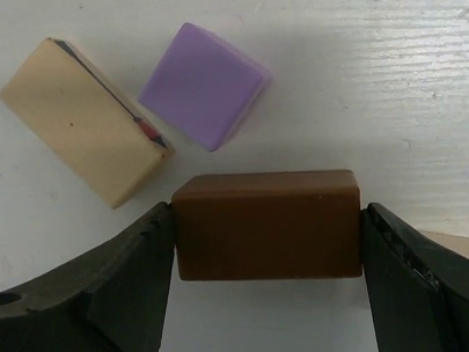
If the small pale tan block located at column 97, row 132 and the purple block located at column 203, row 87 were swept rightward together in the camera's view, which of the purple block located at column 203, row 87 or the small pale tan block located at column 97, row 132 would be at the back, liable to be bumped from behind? the small pale tan block
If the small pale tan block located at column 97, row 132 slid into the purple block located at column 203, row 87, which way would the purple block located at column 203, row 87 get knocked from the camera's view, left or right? right
